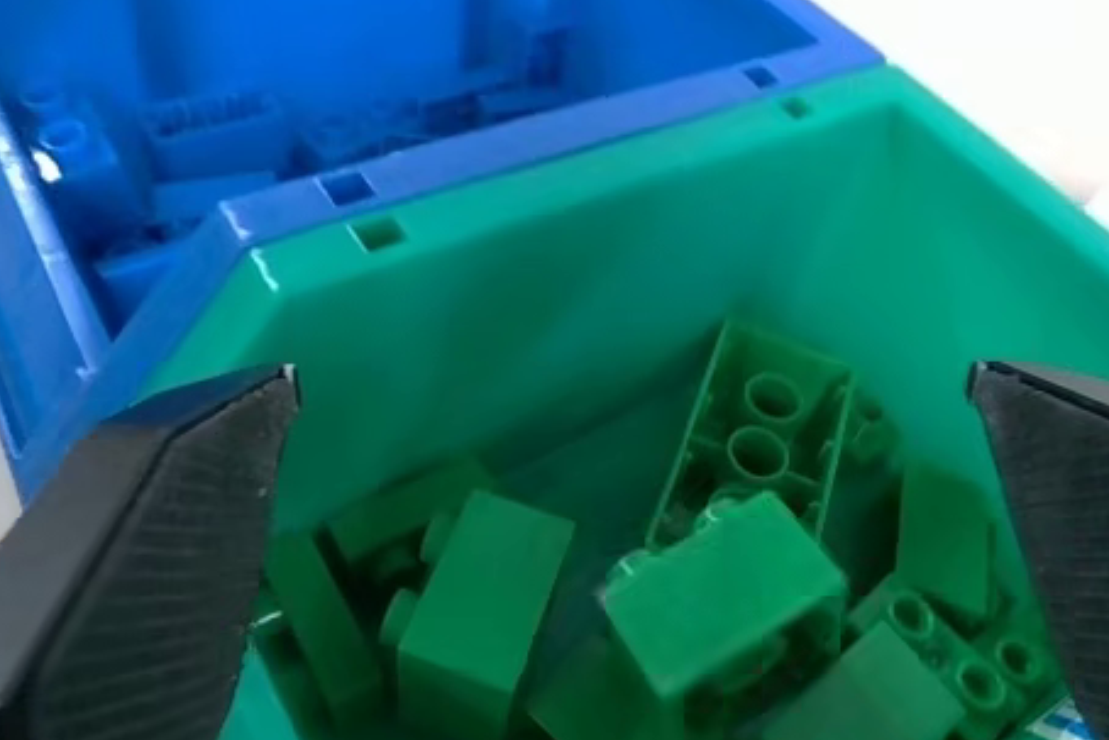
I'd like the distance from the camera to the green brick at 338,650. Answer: The depth is 16.5 centimetres.
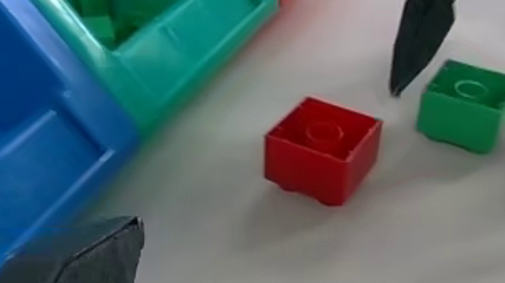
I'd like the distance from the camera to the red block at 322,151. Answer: The depth is 21.8 centimetres.
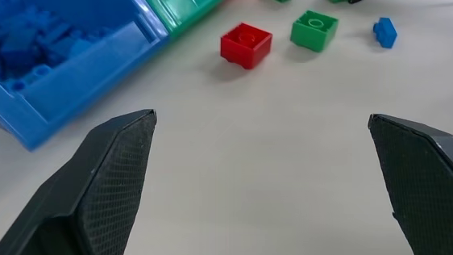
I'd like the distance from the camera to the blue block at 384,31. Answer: The depth is 27.7 centimetres.
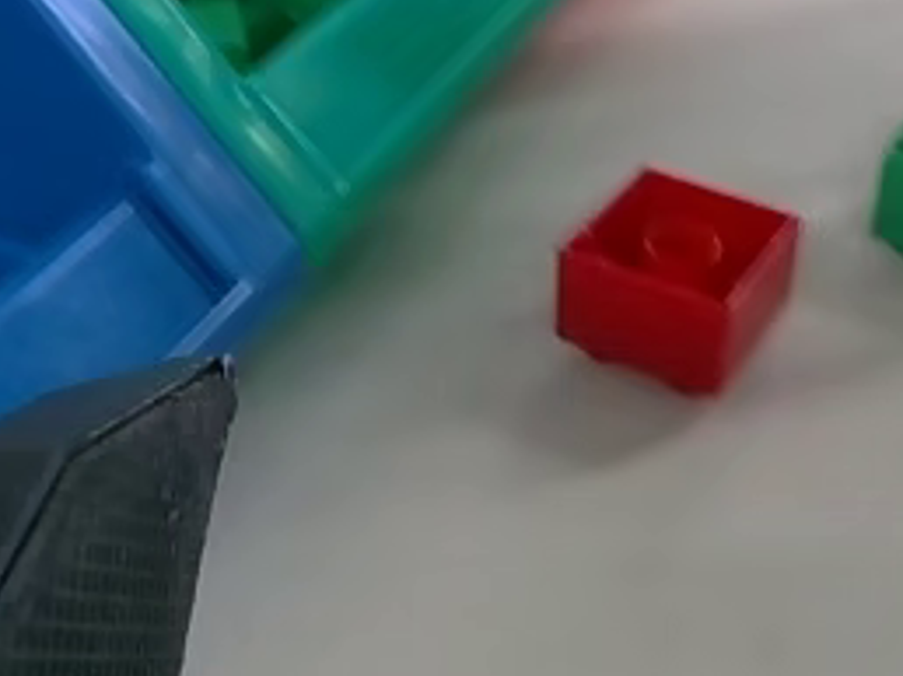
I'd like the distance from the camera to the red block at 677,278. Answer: The depth is 21.8 centimetres.
